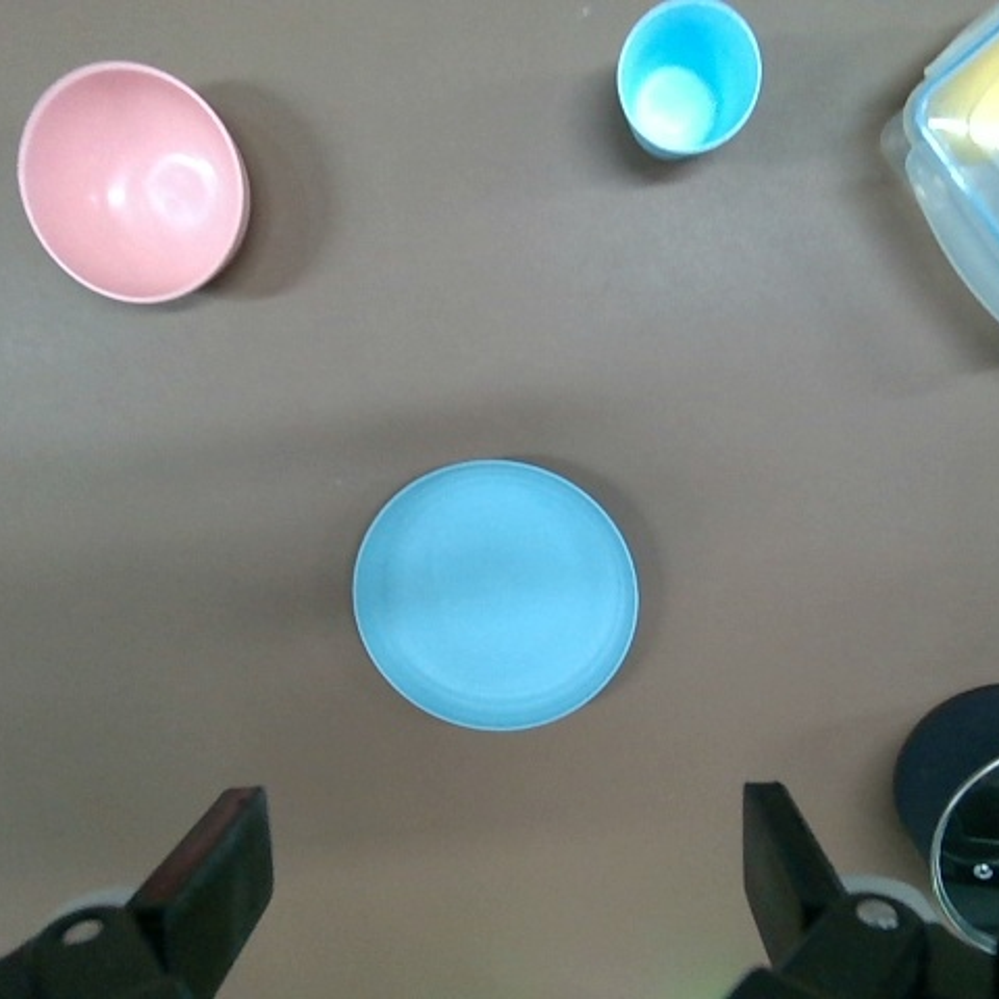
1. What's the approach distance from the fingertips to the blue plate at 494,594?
Roughly 424 mm ahead of the tips.
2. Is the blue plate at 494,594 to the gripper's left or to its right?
Should be left.
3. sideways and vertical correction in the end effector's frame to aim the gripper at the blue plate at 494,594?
You'd move 36 mm to the left and 57 mm down.
